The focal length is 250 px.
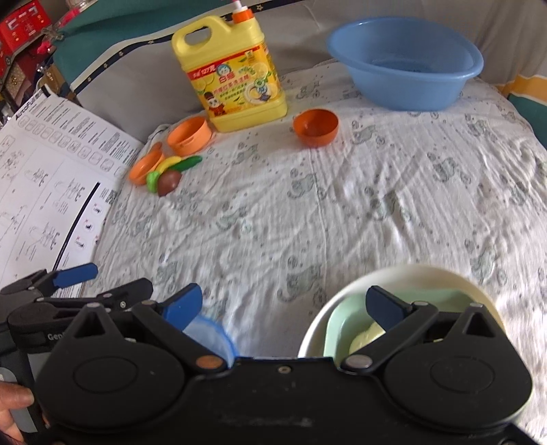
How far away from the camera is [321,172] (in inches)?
13.05

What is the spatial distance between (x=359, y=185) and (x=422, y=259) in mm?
122

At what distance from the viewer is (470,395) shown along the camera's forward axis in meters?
0.035

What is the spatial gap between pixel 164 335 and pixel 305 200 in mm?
265

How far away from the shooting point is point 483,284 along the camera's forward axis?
0.184 m

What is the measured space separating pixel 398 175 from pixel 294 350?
23.4 centimetres

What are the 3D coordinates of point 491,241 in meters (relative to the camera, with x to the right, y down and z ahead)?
(0.220, 0.017, 0.203)

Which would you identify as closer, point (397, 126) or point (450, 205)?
point (450, 205)

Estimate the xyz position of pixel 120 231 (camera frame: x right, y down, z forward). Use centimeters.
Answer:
(-31.1, 1.1, 41.4)

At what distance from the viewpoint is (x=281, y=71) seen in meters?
0.482

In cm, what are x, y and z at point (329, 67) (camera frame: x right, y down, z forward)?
(9.4, -32.2, 44.2)

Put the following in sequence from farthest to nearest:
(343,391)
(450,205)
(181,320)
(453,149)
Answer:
1. (453,149)
2. (450,205)
3. (181,320)
4. (343,391)

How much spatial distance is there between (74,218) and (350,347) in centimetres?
60.7

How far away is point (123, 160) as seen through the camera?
599mm

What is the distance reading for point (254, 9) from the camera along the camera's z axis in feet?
1.333

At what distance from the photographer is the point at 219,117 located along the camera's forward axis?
1.430 ft

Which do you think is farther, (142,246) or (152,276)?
(142,246)

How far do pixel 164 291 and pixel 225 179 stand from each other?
190mm

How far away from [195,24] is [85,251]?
0.499 m

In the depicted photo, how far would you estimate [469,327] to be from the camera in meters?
0.068

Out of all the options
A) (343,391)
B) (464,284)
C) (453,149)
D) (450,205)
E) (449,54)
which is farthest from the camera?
(449,54)

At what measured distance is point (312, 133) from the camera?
36.7cm
